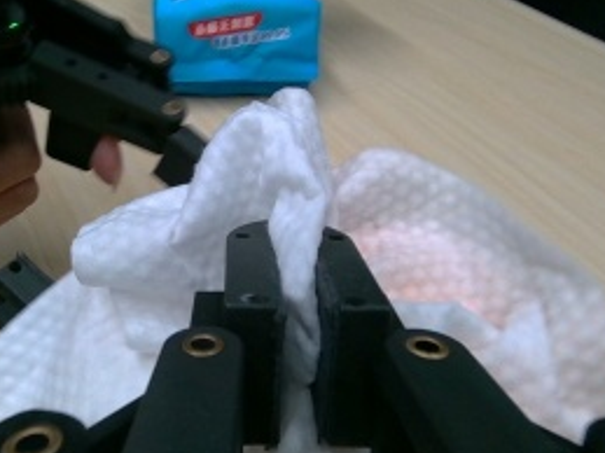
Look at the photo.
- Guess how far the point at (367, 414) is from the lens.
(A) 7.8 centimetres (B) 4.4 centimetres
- A
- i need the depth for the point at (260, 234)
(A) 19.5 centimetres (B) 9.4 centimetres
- B
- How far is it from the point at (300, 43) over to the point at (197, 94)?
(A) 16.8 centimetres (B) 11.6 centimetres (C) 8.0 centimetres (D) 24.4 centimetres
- C
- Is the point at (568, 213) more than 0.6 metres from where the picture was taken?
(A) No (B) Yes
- A
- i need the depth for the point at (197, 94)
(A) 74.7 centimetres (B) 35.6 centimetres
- B
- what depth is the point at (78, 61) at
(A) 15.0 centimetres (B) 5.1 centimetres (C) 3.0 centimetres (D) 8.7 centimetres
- A
